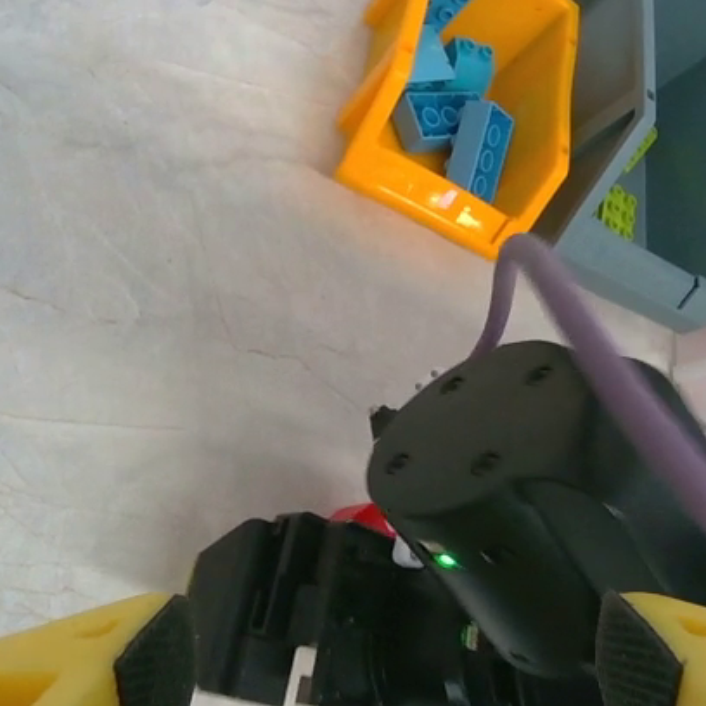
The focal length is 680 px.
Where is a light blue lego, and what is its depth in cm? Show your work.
Location: (483, 135)
Edges: (468, 189), (492, 103)
Size in the image = √((492 - 468)² + (189 - 103)²) = 89 px
Real size ≈ 5.6 cm
Depth = focal length × real size / size in the image = 680 × 5.6 / 89 = 42.8 cm
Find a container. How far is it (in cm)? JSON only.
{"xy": [518, 14], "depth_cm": 44.3}
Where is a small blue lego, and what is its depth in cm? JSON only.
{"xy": [430, 63], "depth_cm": 41.8}
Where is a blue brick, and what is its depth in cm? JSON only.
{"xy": [426, 118], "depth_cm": 42.2}
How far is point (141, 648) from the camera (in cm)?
7.5
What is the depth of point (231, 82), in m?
0.38
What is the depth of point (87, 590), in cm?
28.2
